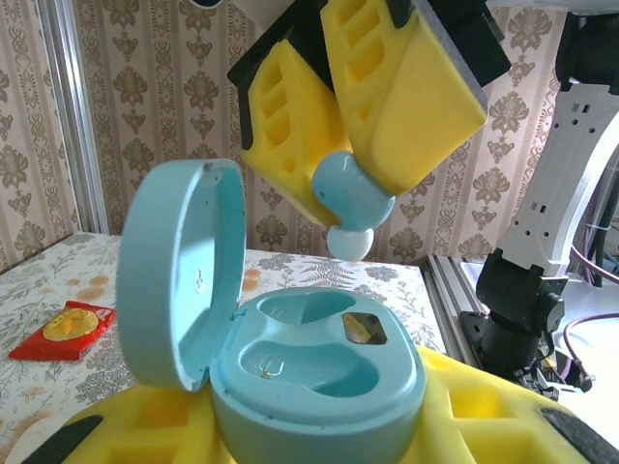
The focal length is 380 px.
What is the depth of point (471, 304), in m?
0.617
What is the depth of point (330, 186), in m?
0.085
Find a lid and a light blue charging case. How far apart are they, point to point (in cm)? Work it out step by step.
Lid: pixel (164, 350), depth ≈ 6.3 cm
Light blue charging case: pixel (304, 393), depth ≈ 6.7 cm
Offset across the image ≈ 2.5 cm
Depth offset = 6.7 - 6.3 = 0.4 cm
Total distance = √(offset across the image² + depth offset²) = √(2.5² + 0.4²) = 2.5 cm
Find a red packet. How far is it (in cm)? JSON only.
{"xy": [78, 326], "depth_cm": 48.0}
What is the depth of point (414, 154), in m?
0.087
